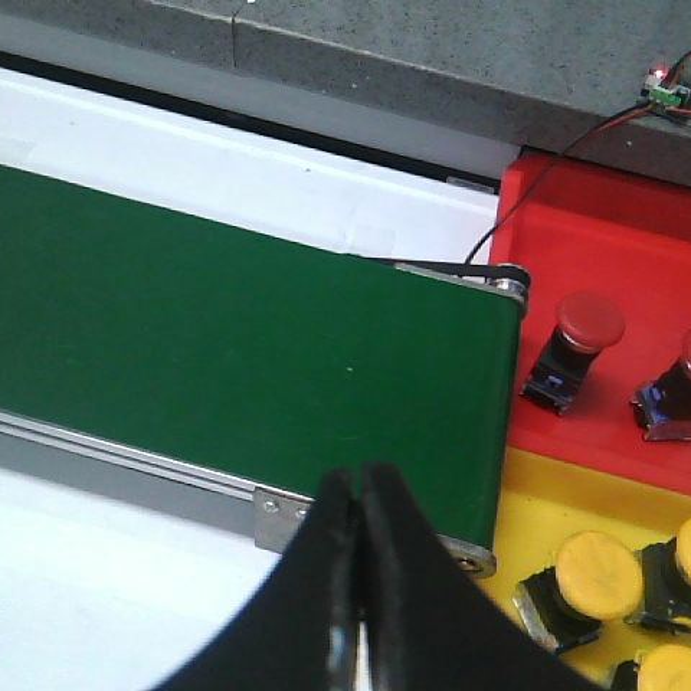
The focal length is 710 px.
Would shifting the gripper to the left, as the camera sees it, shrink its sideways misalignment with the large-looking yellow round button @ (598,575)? no
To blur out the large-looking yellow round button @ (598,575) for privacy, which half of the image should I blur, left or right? right
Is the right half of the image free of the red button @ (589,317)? no
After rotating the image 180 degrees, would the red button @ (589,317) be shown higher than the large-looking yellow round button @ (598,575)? no
